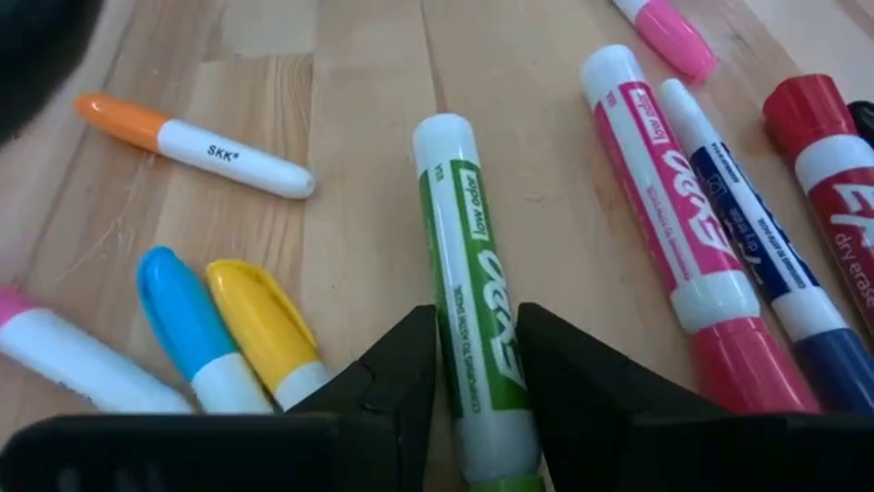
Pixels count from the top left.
<question>Shove the blue marker at pixel x=180, y=309 away from the green Expo marker at pixel x=493, y=417: does it go left or right in this picture?</question>
<answer>Left</answer>
<question>Would it be false to say the green Expo marker at pixel x=493, y=417 is to the right of the blue marker at pixel x=180, y=309 from the camera's view?</question>
<answer>No</answer>
